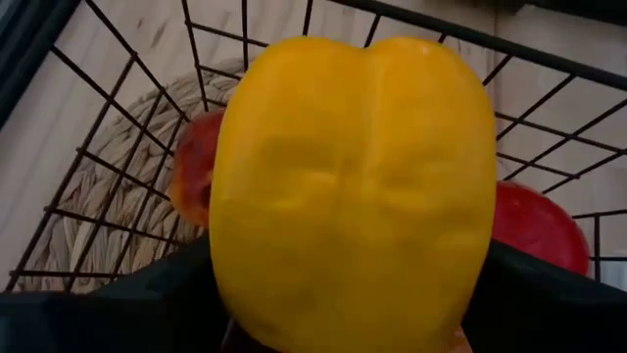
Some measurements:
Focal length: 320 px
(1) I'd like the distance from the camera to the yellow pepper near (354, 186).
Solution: 0.067m
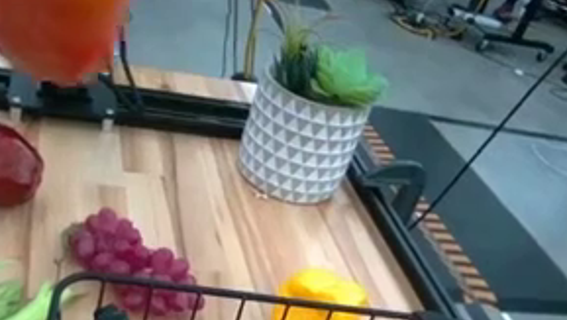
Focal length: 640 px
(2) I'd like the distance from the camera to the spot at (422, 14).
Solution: 4.832m
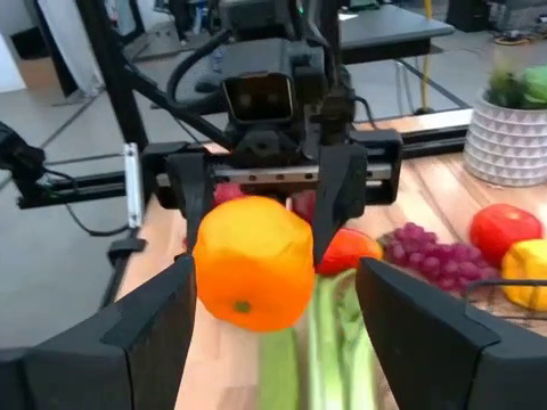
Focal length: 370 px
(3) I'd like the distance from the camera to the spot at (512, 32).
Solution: 4.055m
